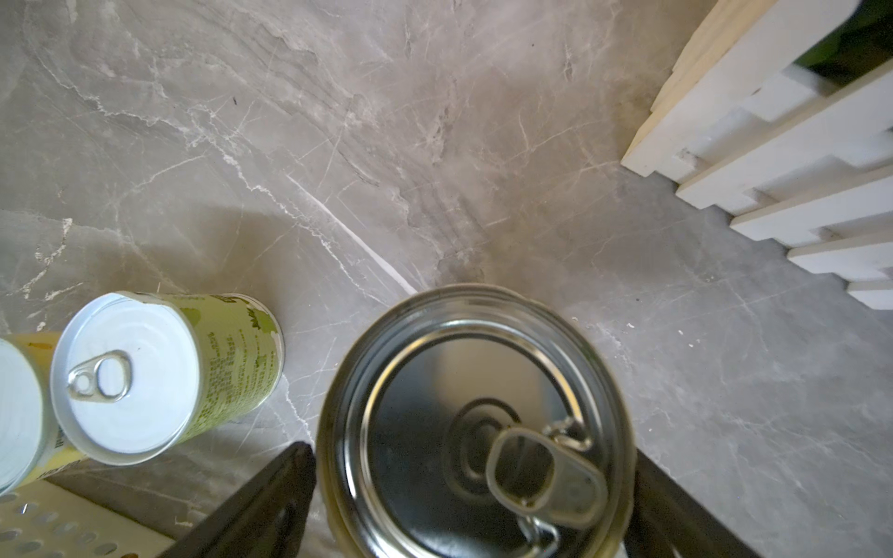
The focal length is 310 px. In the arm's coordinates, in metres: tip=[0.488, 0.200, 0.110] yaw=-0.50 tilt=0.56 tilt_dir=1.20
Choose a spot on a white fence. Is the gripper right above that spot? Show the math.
White fence: at (773, 146)
Going straight down, the gripper lands at: (471, 384)
Gap right in the picture ≈ 0.129 m
Gap up in the picture ≈ 0.107 m
Picture right, in the arm's axes = (cos(yaw), sin(yaw)) = (cos(-0.50), sin(-0.50)) = (0.878, -0.479)
Picture up, in the arm's axes = (-sin(yaw), cos(yaw)) = (0.479, 0.878)
Move = gap right * picture right + gap up * picture up = 0.129 * (0.878, -0.479) + 0.107 * (0.479, 0.878) = (0.165, 0.032) m
Goal = tip + move = (0.488, 0.200) + (0.165, 0.032) = (0.653, 0.232) m
Distance to move = sqrt(0.165^2 + 0.032^2) = 0.168 m
Lined up (within 0.02 m)? 0.168 >= 0.02, so no
